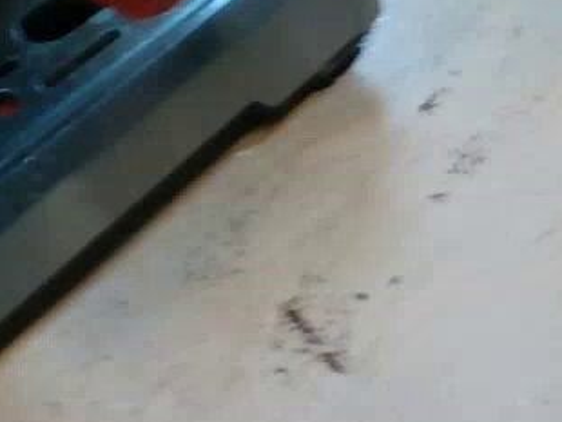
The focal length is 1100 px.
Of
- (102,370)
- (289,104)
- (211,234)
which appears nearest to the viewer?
(102,370)

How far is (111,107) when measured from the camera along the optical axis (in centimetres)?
32.9

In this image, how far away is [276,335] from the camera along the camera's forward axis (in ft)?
1.111

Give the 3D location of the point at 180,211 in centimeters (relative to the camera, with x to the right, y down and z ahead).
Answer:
(-3.4, 0.0, 37.5)

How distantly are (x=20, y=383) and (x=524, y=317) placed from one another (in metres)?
0.156

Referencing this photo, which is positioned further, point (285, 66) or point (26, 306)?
point (285, 66)

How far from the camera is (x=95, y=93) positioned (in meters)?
0.330

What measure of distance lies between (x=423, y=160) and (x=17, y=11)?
0.149 m

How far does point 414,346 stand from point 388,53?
0.144m

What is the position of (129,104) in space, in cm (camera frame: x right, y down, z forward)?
(-4.6, -3.3, 33.3)

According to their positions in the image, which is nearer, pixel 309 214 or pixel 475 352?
pixel 475 352

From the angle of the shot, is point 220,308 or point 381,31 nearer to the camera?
point 220,308

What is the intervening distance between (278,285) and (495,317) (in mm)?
68

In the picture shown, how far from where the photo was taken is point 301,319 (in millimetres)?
343

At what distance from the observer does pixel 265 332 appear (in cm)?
33.9

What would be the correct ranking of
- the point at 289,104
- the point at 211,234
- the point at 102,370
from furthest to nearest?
the point at 289,104 > the point at 211,234 > the point at 102,370

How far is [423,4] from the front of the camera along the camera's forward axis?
462 mm

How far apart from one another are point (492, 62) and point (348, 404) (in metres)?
0.173

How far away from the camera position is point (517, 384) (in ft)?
1.080

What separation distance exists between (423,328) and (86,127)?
120 mm

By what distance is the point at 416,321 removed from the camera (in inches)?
13.56

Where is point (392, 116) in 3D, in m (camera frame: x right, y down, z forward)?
(0.041, -0.035, 0.412)

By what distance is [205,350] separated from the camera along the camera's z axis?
0.334 m
